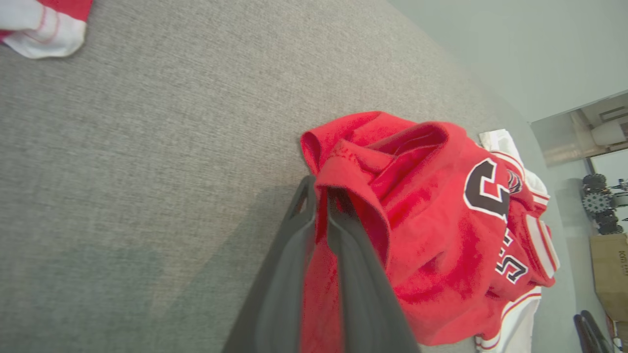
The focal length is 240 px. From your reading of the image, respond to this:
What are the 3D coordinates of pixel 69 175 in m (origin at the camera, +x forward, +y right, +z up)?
(0.096, -0.103, -0.003)

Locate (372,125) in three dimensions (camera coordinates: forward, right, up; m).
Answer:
(0.183, 0.045, 0.033)

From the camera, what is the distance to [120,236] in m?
0.10

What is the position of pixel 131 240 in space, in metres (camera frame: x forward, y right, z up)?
(0.103, -0.081, -0.032)

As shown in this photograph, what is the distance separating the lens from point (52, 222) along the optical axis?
9.0cm

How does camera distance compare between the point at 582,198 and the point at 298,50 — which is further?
the point at 582,198

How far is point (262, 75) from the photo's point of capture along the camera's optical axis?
15.6cm

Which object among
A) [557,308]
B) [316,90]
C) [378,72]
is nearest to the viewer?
[316,90]

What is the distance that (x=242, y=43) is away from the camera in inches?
6.07

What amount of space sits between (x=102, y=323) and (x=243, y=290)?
59 millimetres

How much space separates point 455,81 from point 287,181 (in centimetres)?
29.3

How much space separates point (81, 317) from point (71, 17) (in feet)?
0.43

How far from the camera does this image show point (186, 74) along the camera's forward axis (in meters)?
0.13

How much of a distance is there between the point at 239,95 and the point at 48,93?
0.09 m

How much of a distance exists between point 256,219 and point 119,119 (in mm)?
82

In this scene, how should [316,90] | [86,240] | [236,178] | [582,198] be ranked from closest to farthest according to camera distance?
[86,240] → [236,178] → [316,90] → [582,198]

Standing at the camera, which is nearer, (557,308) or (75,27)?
(75,27)

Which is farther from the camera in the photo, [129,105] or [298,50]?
[298,50]

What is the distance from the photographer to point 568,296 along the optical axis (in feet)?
1.36

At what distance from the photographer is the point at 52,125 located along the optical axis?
0.10m

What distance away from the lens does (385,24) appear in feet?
0.83

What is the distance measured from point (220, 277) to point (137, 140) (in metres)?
0.08

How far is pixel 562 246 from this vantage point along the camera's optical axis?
447mm
